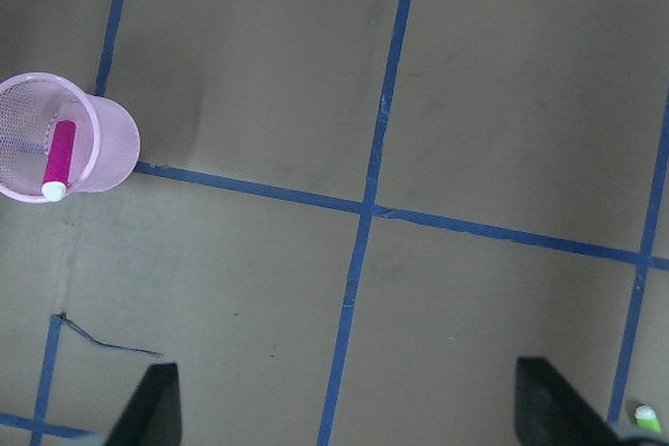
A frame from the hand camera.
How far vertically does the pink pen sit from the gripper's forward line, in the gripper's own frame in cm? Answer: 4.8 cm up
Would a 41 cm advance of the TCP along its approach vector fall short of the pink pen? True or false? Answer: false
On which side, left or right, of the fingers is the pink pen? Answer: left
